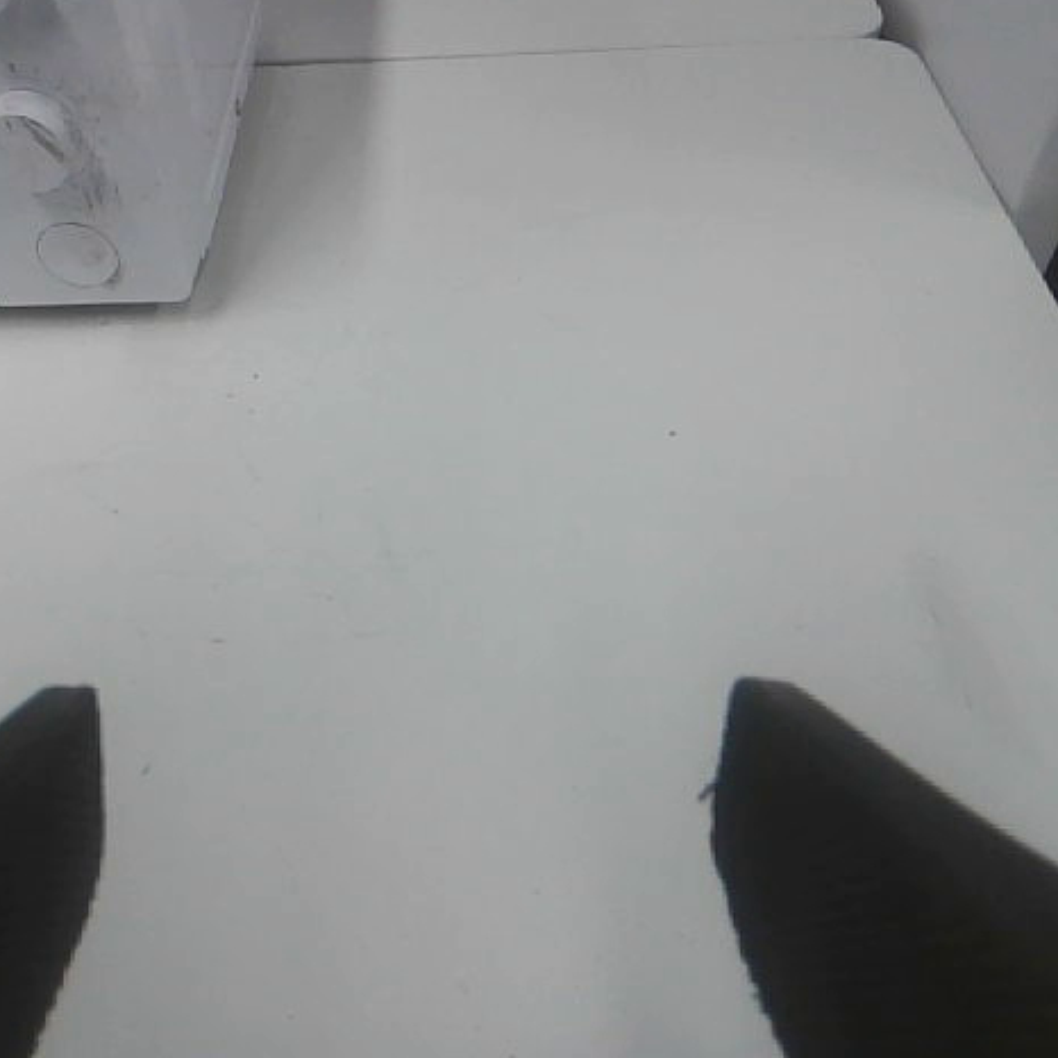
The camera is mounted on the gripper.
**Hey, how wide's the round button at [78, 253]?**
roughly 35mm

